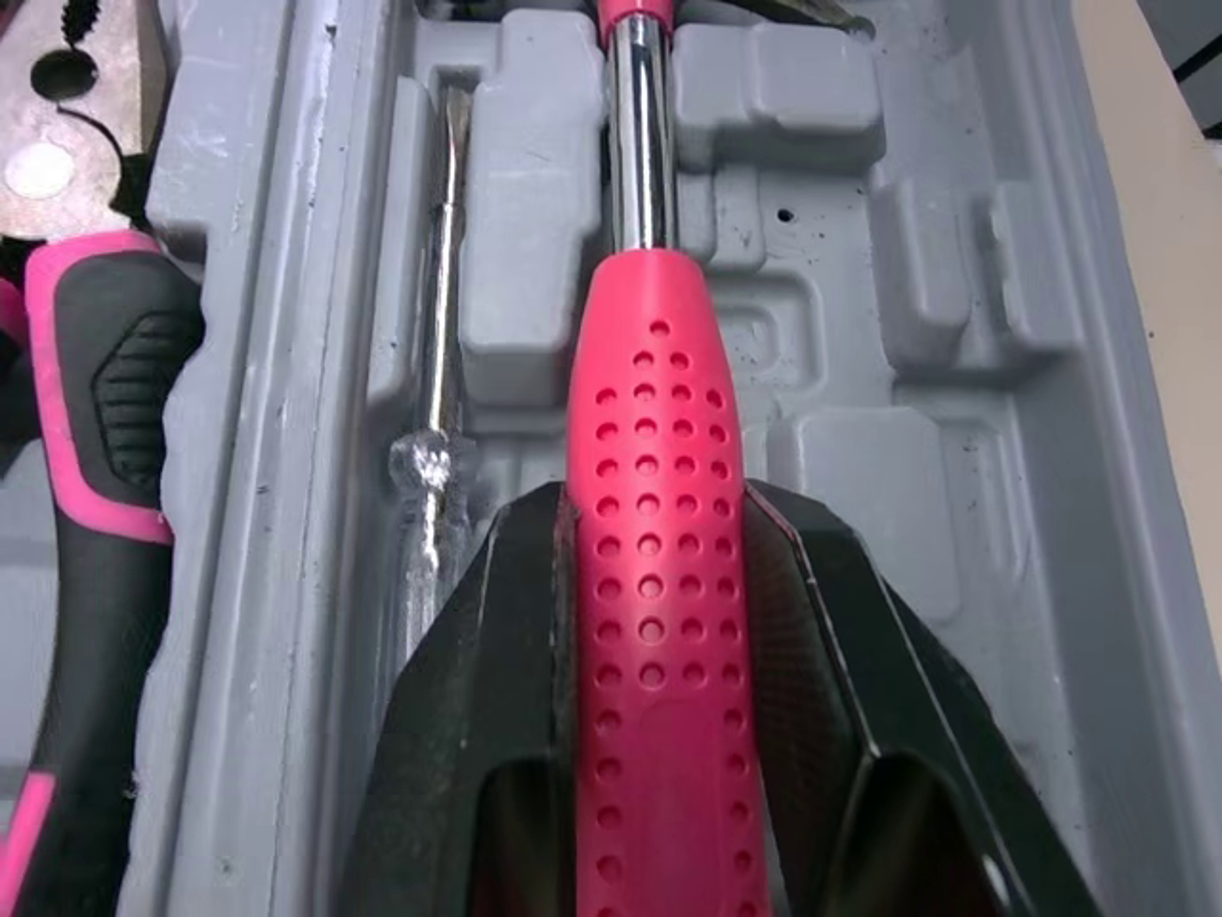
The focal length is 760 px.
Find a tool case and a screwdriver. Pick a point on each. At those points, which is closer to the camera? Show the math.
Tool case: pixel (902, 224), depth ≈ 11.7 cm
Screwdriver: pixel (669, 765), depth ≈ 7.8 cm
Comparison: 7.8 < 11.7
Answer: screwdriver
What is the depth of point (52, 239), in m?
0.10
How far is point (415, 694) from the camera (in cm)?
6.2
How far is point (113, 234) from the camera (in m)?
0.10
